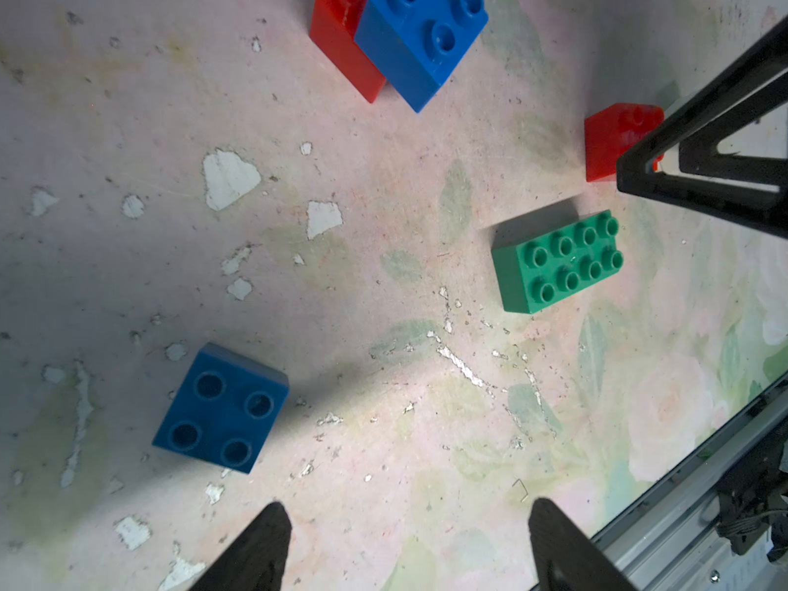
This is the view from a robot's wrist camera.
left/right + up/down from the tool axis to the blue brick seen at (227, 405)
0.060 meters to the left / 0.014 meters up

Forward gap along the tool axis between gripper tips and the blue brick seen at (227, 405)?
0.023 meters

